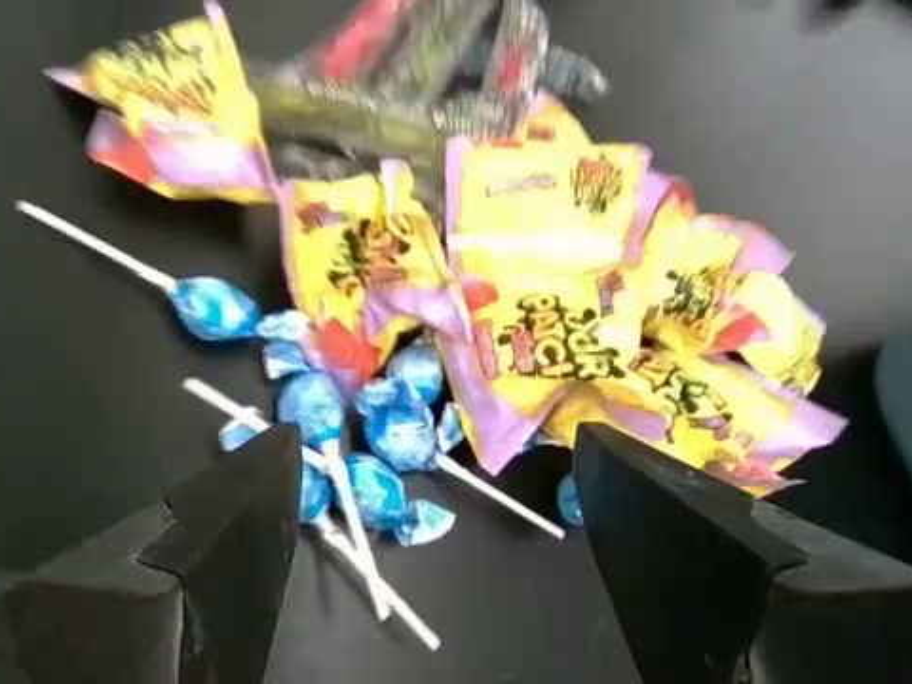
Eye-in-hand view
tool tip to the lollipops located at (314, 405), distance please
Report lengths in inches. Around 3.5 inches to the lollipops located at (314, 405).
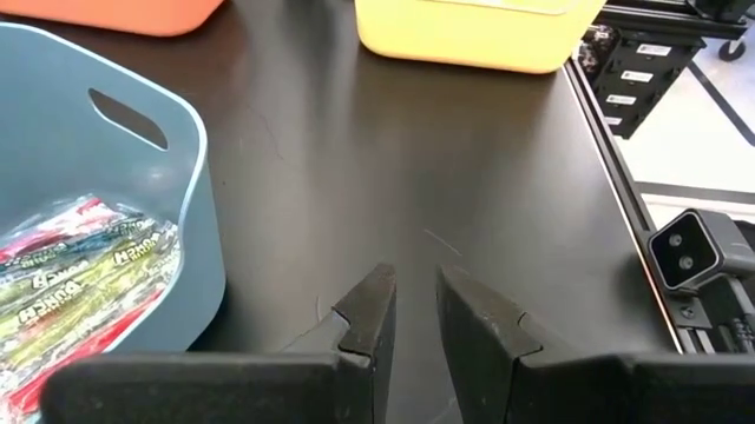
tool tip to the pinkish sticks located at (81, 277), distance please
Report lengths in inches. Around 8.9 inches to the pinkish sticks located at (81, 277).
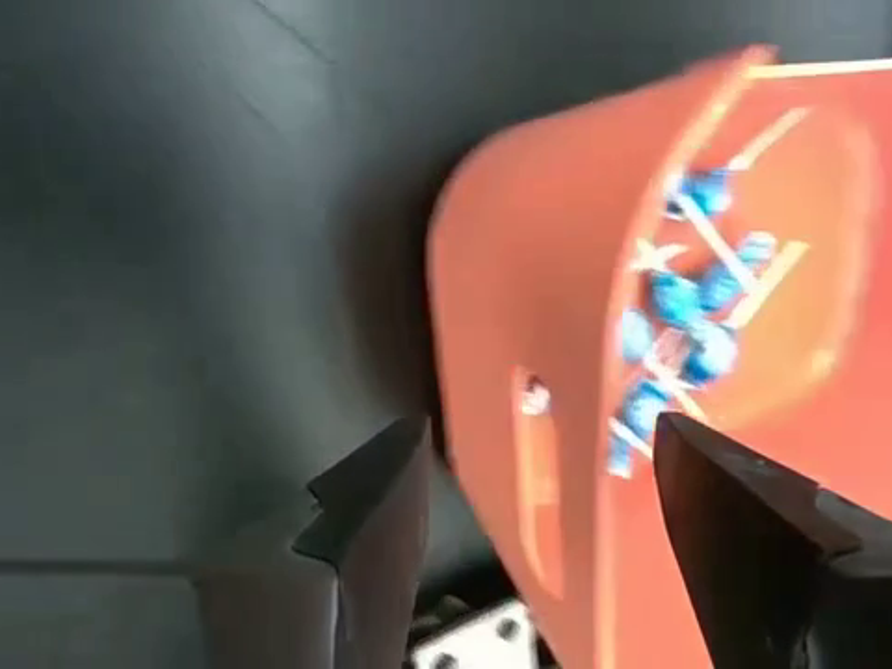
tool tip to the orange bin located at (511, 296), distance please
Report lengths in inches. Around 1.6 inches to the orange bin located at (511, 296).
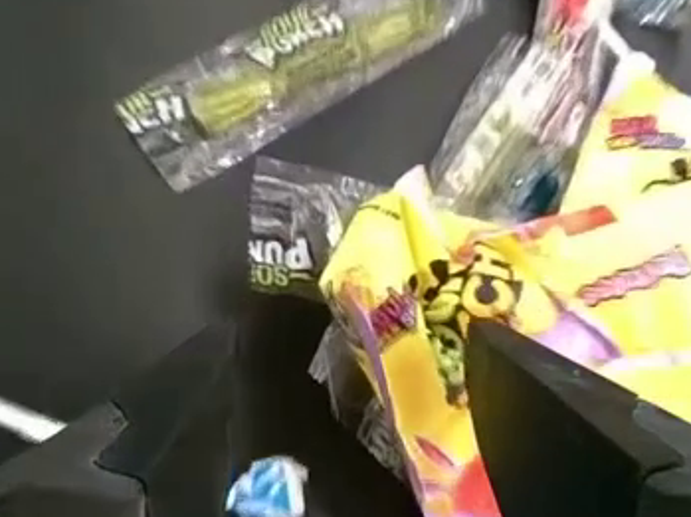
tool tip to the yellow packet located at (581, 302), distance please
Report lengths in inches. Around 2.3 inches to the yellow packet located at (581, 302).
